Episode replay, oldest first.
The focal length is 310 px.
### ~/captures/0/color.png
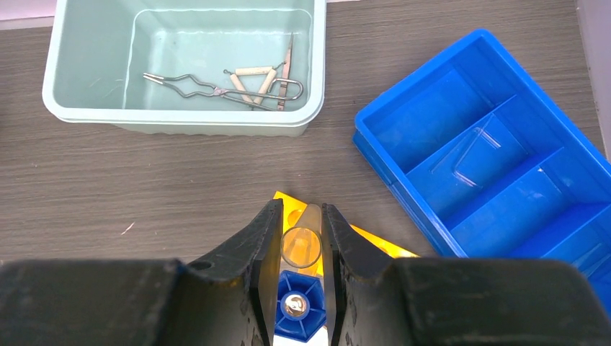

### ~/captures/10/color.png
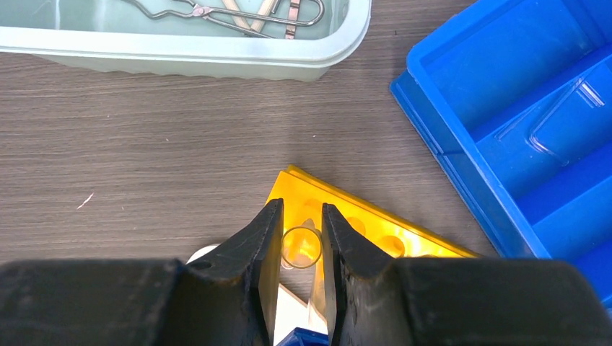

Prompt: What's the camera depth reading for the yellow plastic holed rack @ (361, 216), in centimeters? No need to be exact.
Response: Estimated at 23 cm.

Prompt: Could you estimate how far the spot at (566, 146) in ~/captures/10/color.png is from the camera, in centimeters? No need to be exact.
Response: Estimated at 31 cm.

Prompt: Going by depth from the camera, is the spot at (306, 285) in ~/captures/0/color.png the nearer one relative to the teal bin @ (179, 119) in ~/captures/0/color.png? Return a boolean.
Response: true

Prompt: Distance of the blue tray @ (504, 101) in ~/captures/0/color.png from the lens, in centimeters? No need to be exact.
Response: Roughly 41 cm from the viewpoint.

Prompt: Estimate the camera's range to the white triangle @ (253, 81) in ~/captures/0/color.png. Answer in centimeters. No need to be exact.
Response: Maybe 46 cm.

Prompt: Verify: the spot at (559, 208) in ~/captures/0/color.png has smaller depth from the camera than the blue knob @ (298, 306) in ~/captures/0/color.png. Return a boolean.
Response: false

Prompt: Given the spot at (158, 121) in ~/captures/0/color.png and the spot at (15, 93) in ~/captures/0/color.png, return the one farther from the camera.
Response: I think the spot at (15, 93) in ~/captures/0/color.png.

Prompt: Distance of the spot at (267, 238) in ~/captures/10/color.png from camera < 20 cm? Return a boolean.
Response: true

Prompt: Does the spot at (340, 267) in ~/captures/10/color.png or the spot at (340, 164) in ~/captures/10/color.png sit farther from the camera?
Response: the spot at (340, 164) in ~/captures/10/color.png

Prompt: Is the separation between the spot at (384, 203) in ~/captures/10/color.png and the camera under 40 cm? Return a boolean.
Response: true

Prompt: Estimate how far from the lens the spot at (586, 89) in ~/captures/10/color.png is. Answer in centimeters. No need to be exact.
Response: 30 cm or so.

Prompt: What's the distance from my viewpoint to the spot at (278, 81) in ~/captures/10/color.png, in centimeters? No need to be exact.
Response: About 32 cm from the camera.

